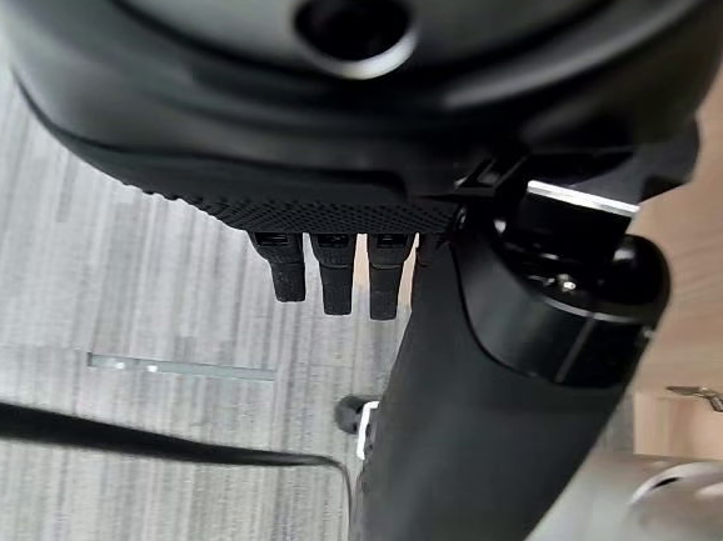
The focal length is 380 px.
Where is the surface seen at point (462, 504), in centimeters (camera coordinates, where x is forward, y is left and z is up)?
(7.0, -1.9, -4.5)

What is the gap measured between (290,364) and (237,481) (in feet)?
0.59

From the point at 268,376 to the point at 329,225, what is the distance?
1.686 feet

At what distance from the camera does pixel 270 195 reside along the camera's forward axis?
2.58 inches

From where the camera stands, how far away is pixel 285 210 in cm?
7.5

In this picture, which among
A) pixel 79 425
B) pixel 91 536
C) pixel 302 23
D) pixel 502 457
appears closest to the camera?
pixel 302 23

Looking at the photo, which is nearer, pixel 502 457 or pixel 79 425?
pixel 502 457

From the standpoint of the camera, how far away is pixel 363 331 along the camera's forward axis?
0.56 meters

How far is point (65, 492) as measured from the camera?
53.8cm

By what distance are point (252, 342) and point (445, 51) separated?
0.57 m

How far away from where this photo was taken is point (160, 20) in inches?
1.62

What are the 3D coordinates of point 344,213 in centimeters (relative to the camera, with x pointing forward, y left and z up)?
(7.5, 0.3, 1.1)

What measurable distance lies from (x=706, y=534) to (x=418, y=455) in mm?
206

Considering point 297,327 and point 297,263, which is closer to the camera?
point 297,263

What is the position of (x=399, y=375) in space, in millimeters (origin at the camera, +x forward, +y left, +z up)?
(75, -8, -21)

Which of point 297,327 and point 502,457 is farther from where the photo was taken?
point 297,327

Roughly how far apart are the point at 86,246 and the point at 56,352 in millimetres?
167

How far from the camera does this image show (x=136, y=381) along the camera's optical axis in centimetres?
56.4

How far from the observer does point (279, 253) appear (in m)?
0.14

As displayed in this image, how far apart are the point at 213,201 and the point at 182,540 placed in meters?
0.63

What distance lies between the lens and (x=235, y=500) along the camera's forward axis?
52.1 centimetres

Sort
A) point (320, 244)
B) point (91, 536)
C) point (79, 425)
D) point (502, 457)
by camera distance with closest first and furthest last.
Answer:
1. point (502, 457)
2. point (79, 425)
3. point (320, 244)
4. point (91, 536)

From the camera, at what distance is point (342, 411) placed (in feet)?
1.60
